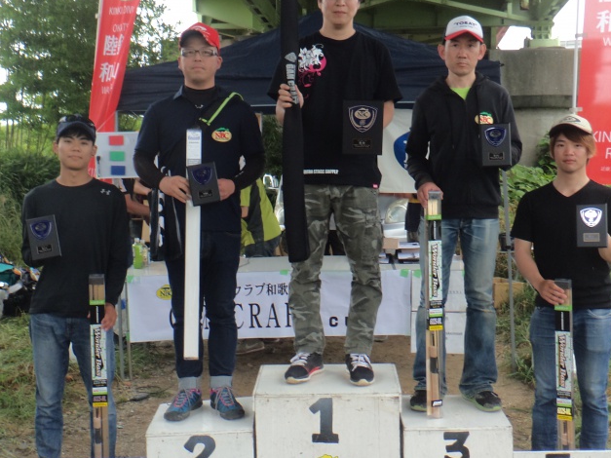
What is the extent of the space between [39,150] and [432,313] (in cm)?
969

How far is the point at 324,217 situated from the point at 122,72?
10.5ft

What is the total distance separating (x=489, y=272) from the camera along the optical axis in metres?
3.21

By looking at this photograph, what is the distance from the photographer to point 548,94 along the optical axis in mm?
9657

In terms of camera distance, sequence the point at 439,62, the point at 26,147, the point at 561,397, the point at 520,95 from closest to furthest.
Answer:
the point at 561,397, the point at 439,62, the point at 520,95, the point at 26,147

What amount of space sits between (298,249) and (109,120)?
3296 millimetres

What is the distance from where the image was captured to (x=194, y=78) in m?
3.14

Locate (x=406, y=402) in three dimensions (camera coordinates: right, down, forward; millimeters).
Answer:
(436, 749, 3182)

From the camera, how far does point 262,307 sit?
5.01m

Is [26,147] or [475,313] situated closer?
[475,313]

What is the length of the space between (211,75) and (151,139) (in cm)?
38

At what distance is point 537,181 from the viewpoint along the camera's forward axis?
8.10 m

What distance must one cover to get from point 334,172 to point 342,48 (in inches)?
20.8

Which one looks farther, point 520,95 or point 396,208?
point 520,95

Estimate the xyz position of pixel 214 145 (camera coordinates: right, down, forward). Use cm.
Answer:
(-38, -35, 309)

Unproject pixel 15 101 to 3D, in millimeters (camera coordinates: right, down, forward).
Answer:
(-4510, -1975, 11304)

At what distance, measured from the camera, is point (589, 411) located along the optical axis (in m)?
3.03

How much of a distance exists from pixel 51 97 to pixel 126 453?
847 centimetres

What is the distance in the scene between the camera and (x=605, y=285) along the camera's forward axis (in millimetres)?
2957

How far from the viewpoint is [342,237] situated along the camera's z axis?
126 inches

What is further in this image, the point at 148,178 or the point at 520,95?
the point at 520,95

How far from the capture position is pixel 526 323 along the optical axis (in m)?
6.01

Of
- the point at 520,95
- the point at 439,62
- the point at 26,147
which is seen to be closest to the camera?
the point at 439,62
